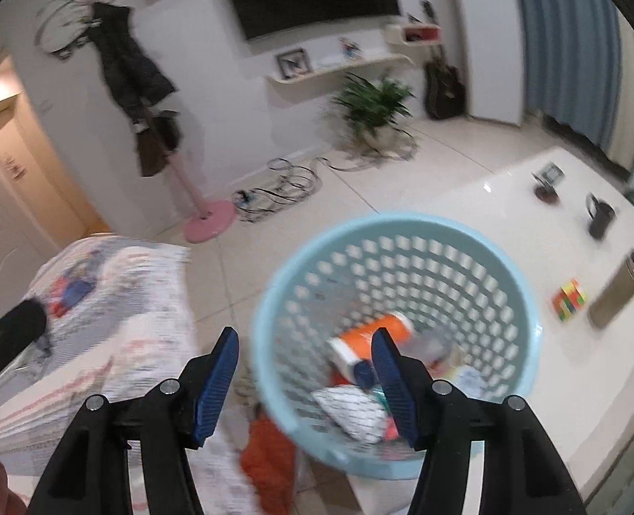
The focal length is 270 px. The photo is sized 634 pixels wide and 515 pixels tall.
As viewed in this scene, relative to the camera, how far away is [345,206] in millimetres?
1379

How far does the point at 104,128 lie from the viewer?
1.11 metres

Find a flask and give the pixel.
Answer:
[617, 291]

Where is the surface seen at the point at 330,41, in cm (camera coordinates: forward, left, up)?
(131.6, -9.8, 136.4)

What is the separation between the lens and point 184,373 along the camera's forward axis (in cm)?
7.7

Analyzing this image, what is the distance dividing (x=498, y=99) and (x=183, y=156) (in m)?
2.33

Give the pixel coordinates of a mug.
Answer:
(600, 220)

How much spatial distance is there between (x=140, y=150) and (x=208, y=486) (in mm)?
1422

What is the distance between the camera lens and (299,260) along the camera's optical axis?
295 mm

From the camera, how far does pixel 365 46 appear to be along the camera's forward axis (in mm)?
1396

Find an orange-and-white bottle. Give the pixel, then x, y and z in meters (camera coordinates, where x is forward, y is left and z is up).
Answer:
(359, 339), at (0.366, -0.060, -0.114)

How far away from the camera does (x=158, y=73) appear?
2.847 ft

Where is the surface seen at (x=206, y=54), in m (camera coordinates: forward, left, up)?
(1.122, 0.604, 1.157)

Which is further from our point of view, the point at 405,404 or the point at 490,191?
the point at 490,191

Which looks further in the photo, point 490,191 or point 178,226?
point 178,226

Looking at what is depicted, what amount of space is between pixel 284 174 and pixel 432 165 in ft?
3.06

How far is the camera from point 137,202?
1514 millimetres

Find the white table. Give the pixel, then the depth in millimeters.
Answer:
(507,189), 643 millimeters

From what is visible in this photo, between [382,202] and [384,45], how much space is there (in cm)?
120.8

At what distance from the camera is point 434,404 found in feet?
0.21

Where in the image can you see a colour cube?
(569, 299)

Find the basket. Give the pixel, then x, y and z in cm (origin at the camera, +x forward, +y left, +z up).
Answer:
[524,335], at (18.2, -18.5, -6.6)

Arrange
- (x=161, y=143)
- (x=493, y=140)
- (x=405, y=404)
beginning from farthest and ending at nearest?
(x=493, y=140)
(x=161, y=143)
(x=405, y=404)
